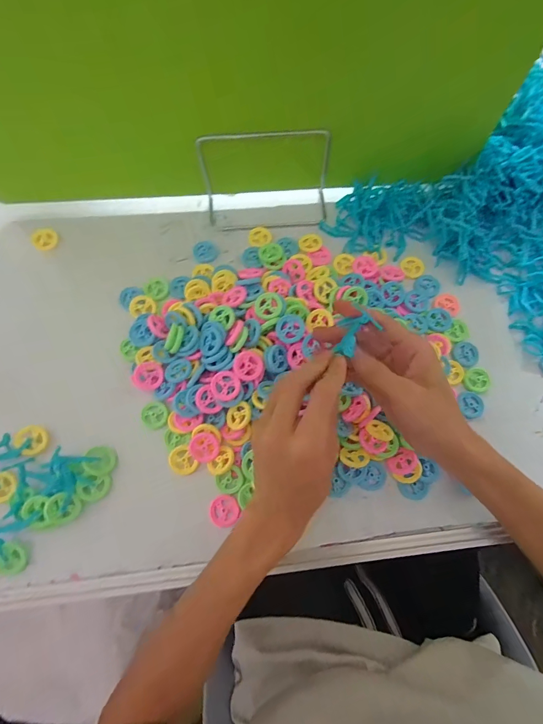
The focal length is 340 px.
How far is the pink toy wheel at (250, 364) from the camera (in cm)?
35.0
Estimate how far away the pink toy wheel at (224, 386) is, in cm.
34.8
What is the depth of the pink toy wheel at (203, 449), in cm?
34.9
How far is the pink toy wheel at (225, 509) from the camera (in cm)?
34.0
